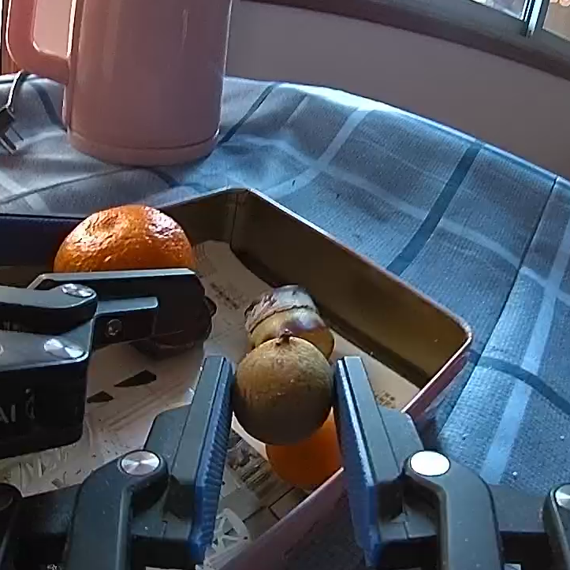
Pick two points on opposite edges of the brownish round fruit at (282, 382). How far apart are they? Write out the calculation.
Actual size ≈ 2.7 cm
Edge pixels: (282, 336), (282, 445)
Size in the image = 445 − 336 = 109 px
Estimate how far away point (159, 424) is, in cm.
9.2
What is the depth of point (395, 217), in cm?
34.9
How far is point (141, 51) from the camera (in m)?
0.340
